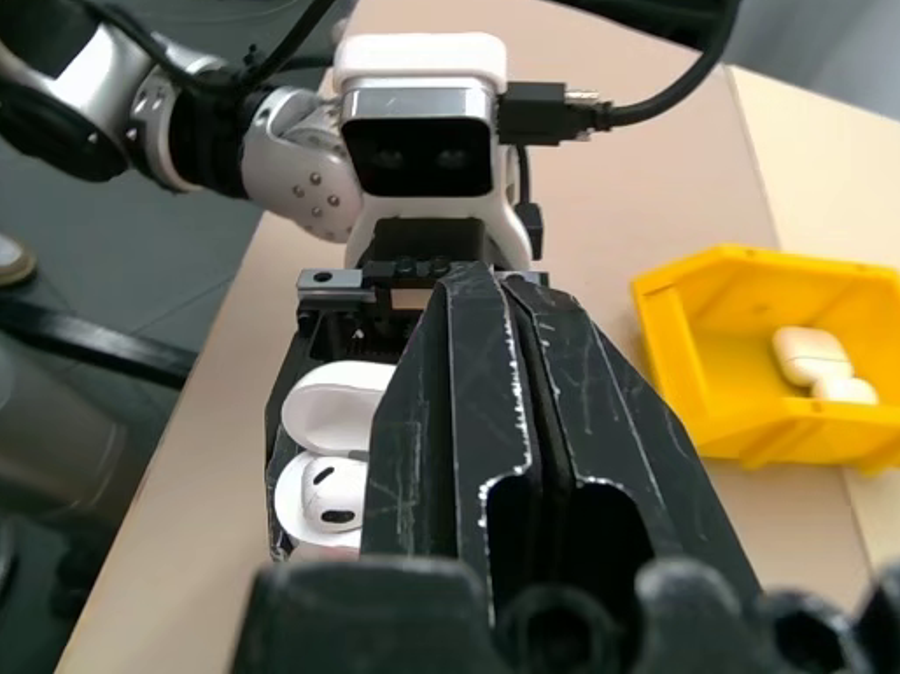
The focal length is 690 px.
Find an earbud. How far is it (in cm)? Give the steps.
Pixel: (331, 491)
Edges: (329, 533), (336, 458)
Size in the image = √((336 - 329)² + (533 - 458)²) = 75 px
Physical size ≈ 1.6 cm
Depth = focal length × physical size / size in the image = 690 × 1.6 / 75 = 14.7 cm
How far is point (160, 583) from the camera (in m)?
0.283
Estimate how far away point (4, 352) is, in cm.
43.4
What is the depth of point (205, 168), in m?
0.319
